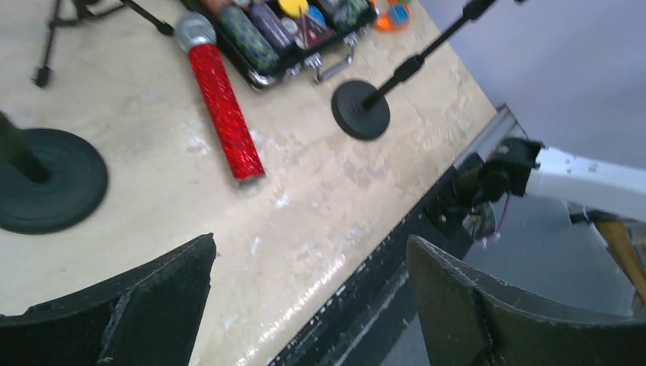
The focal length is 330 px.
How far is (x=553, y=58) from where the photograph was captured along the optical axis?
0.642 metres

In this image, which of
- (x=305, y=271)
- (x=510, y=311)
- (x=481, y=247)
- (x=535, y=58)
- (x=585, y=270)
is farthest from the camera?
(x=585, y=270)

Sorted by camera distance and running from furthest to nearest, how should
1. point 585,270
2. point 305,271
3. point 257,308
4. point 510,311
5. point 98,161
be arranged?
point 585,270, point 305,271, point 257,308, point 98,161, point 510,311

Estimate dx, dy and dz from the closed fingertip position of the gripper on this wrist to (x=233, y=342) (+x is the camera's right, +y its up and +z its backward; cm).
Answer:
(-10.0, -15.5, -22.3)

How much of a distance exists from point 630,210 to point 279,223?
436 mm

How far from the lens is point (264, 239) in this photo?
421 millimetres

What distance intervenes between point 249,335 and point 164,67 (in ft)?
1.157

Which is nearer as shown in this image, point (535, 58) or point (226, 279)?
point (226, 279)

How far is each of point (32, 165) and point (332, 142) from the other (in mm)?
354

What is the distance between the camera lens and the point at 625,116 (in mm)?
613

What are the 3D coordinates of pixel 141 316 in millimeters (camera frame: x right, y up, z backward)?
(-50, -35, -86)

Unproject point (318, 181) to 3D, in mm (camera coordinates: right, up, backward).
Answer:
(-15, 6, -481)

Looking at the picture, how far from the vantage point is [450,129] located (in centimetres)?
65.2

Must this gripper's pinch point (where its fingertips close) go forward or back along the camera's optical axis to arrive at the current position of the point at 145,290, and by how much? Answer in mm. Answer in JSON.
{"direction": "back", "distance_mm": 60}

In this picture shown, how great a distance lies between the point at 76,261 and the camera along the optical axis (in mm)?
327

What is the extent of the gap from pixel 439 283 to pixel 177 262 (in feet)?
0.280

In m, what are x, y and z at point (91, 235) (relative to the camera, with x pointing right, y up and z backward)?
(-0.248, -0.051, -0.338)

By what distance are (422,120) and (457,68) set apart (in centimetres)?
20.1

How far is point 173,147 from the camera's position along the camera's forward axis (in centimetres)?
40.0

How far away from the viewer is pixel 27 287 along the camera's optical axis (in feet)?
1.001

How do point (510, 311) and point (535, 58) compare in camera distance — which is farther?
point (535, 58)

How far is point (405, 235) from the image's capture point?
52.2cm

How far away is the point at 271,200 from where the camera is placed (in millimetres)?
440

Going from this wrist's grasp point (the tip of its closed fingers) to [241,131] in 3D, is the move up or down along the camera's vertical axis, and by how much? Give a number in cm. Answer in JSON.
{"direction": "up", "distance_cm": 9.2}

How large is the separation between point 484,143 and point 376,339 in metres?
0.462

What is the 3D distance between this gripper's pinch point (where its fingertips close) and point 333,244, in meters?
0.321

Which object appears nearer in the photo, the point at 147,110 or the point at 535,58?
the point at 147,110
